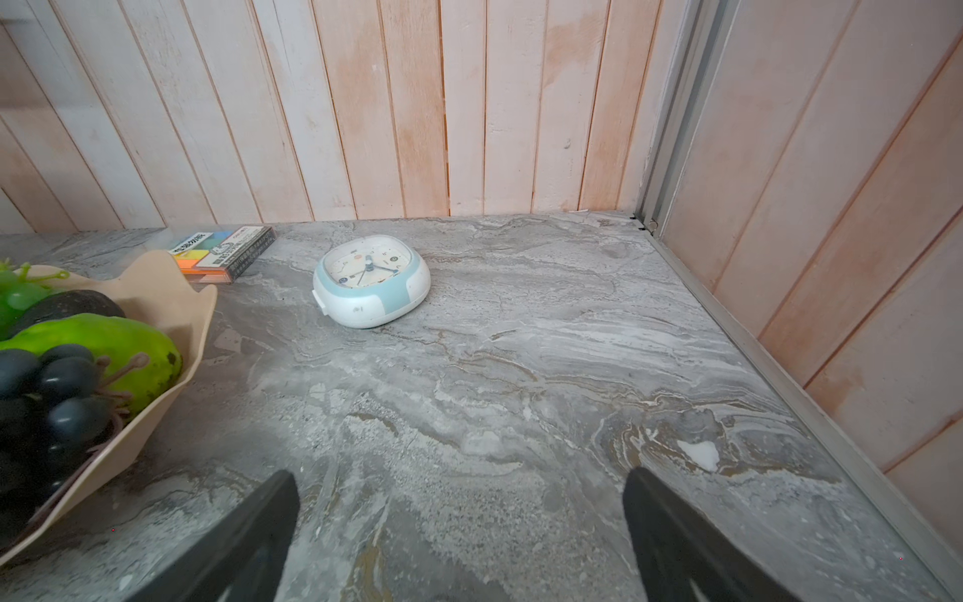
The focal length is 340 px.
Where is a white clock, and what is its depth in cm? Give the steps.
Pixel: (372, 279)
Endpoints: (317, 302), (422, 260)
Span in pixels = √((422 − 317)² + (302 − 260)²) = 113 px
Physical span ≈ 9.6 cm
Distance = focal length × physical span / span in pixels = 340 × 9.6 / 113 = 28.9 cm
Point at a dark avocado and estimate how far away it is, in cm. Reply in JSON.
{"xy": [65, 304], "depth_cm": 22.3}
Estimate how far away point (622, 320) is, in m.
0.286
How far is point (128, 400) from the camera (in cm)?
17.5
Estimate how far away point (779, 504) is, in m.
0.177
